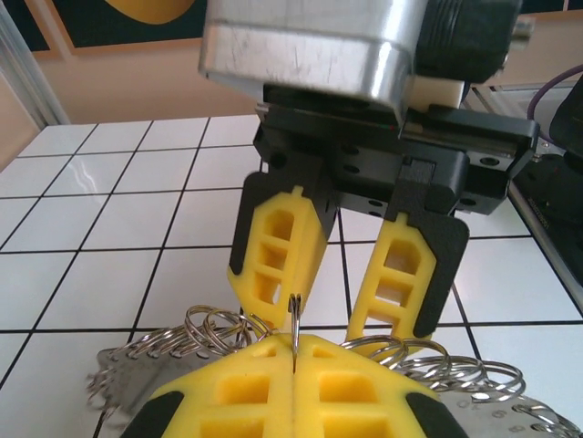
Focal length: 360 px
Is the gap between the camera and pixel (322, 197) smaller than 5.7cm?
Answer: No.
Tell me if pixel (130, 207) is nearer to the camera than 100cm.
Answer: Yes.
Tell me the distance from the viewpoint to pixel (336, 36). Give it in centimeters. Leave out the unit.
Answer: 6.3
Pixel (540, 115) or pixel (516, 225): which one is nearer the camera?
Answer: pixel (516, 225)
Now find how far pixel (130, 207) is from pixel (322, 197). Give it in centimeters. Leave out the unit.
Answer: 38.4
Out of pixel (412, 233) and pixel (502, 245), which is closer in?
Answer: pixel (412, 233)
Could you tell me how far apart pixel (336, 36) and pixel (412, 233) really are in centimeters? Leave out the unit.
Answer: 6.9
